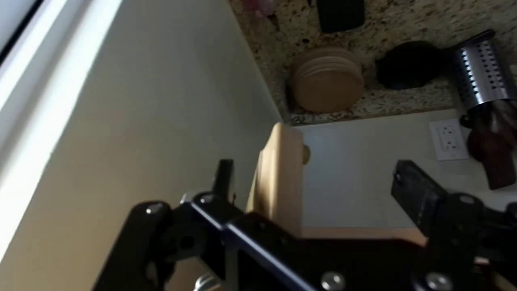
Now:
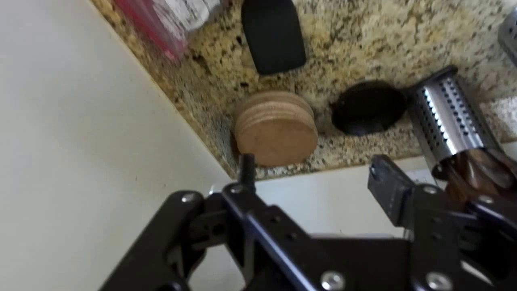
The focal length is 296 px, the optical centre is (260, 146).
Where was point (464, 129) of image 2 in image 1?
[493, 84]
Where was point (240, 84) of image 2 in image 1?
[302, 40]
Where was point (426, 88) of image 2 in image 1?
[464, 49]
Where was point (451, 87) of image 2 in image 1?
[487, 49]
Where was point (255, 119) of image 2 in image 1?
[313, 70]
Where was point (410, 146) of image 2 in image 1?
[443, 99]
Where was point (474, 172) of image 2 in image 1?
[496, 120]
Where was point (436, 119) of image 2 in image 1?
[470, 75]
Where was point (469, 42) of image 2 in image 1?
[509, 9]
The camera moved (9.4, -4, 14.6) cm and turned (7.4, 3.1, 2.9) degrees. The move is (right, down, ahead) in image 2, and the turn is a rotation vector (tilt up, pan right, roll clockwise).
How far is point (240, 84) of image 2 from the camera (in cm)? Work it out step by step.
Same point in image 1: (302, 40)
Lens distortion: small
Corrected for the turn = (302, 40) rotated by (-7.4, -3.1, -2.9) degrees = (280, 80)
Shift in x = 280 - 240 = 40 px
Pixels from centre = 280 - 260 = 20 px
Depth = (focal length * move right - pixels from centre * move ahead) / shift = (296 * 9.4 - 20 * 14.6) / 40 = (2782.4 - 292) / 40 = 2490.4 / 40 = 62.3 cm
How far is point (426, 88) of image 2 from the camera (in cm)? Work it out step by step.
Same point in image 1: (464, 49)
Lens distortion: small
Corrected for the turn = (464, 49) rotated by (-7.4, -3.1, -2.9) degrees = (431, 83)
Shift in x = 431 - 426 = 5 px, too small to triangulate
Depth ~ 59.1 cm
